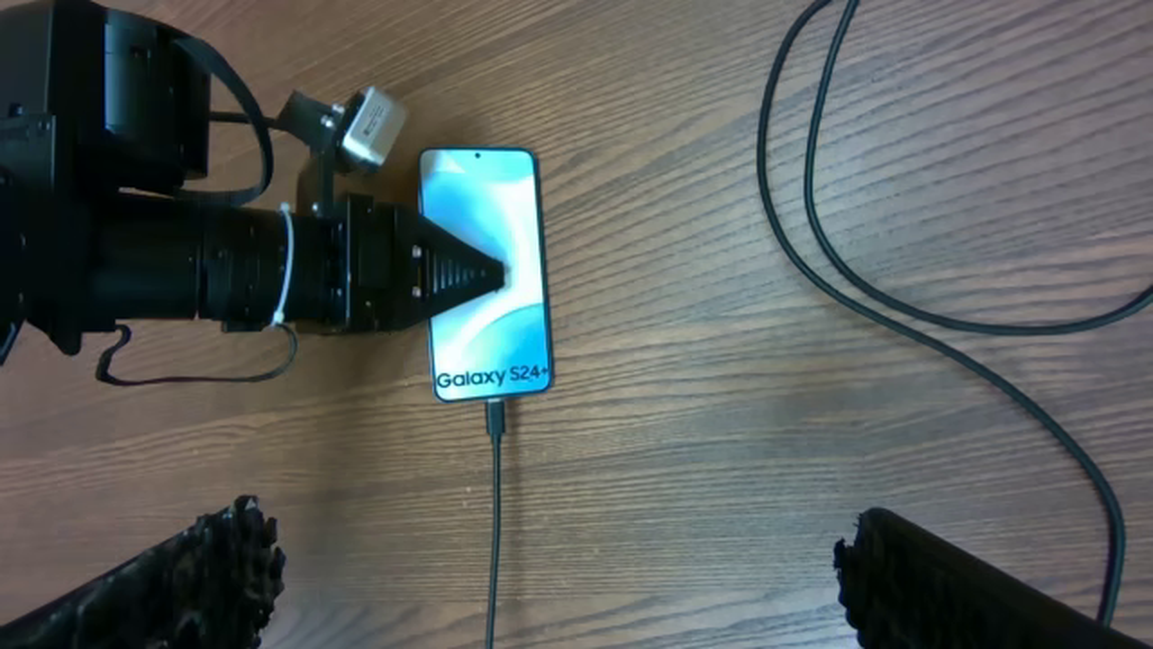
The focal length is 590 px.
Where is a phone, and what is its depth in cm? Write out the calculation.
Pixel: (490, 336)
Endpoints: (477, 147), (494, 397)
Size in the image = sqrt((494 - 477)^2 + (397 - 147)^2) = 251 px
Physical size ≈ 16.1 cm
Distance from the camera = focal length * physical size / size in the image = 590 * 16.1 / 251 = 37.8 cm
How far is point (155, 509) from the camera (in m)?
0.529
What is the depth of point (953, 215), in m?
0.303
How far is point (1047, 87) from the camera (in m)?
0.287
